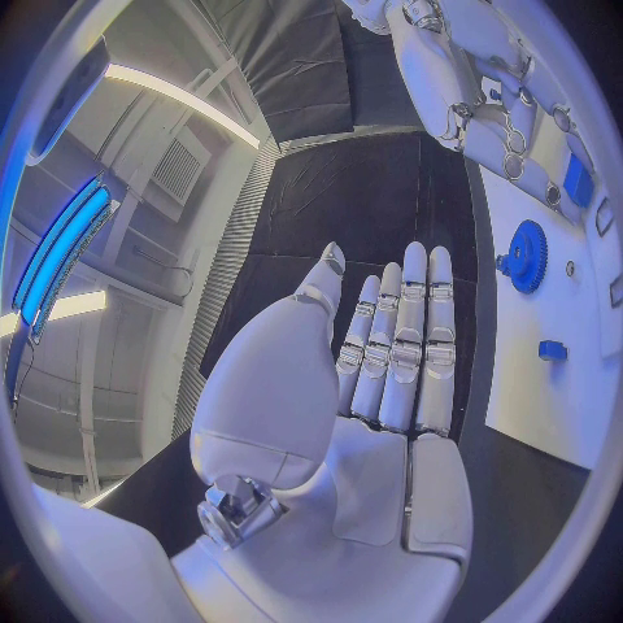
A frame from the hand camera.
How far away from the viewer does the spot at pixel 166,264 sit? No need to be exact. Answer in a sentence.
The scene depth at the spot at pixel 166,264 is 161 centimeters.
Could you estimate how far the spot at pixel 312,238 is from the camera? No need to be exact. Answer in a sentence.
Measured from the camera, the spot at pixel 312,238 is 89 centimeters away.
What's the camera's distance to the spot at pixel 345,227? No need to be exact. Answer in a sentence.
The distance between the lens and the spot at pixel 345,227 is 80 centimeters.
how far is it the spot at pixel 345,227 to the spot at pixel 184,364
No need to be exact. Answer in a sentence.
Measured point to point, the spot at pixel 345,227 and the spot at pixel 184,364 are 156 centimeters apart.
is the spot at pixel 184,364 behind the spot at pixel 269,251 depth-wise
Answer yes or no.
Yes.
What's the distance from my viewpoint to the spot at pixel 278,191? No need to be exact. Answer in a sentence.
The spot at pixel 278,191 has a depth from the camera of 113 centimeters.
